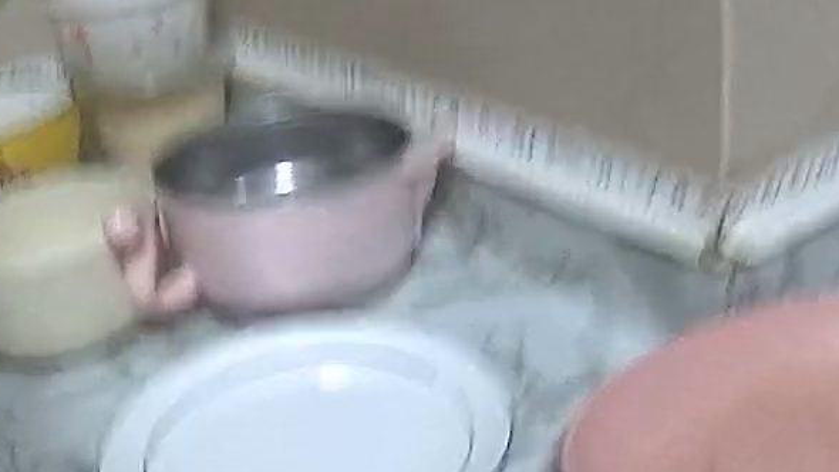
With the pink mouse-shaped plate at (x=834, y=469) as the goal, is the required motion of the pink steel-lined pot at (x=293, y=228) to the left or to the right in the image?
right
Is the small white plate at (x=307, y=448) positioned on the right or on the left of the pink mouse-shaped plate at (x=834, y=469), as seen in the image?
left
Which vertical direction in the frame gets the small white plate at (x=307, y=448) over to the pink steel-lined pot at (x=293, y=228)?
up
Direction in the image for moving the pink steel-lined pot at (x=293, y=228) to the pink mouse-shaped plate at (x=834, y=469)? Answer up or down.
down
Does the pink steel-lined pot at (x=293, y=228) stay within the width that fits between gripper fingers opened to 80 millimeters?
no
